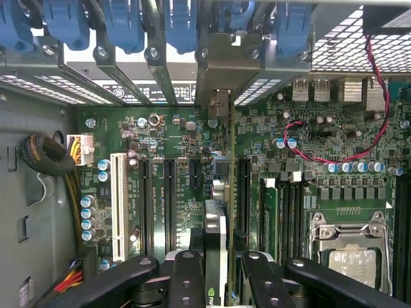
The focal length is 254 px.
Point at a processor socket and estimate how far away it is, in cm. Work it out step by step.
Pixel: (351, 257)
Edges: (309, 253), (388, 252)
Span in the image = √((388 - 309)² + (253 - 252)²) = 79 px
Real span ≈ 7.2 cm
Distance = focal length · real span / span in the image = 254 · 7.2 / 79 = 23.1 cm
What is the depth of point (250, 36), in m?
0.101
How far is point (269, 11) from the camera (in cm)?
9.5
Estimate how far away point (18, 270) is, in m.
0.147
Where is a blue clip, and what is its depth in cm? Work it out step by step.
Pixel: (179, 23)
Edges: (165, 27), (195, 27)
Span in the image = 195 - 165 = 30 px
Real span ≈ 1.1 cm
Distance = focal length · real span / span in the image = 254 · 1.1 / 30 = 9.3 cm
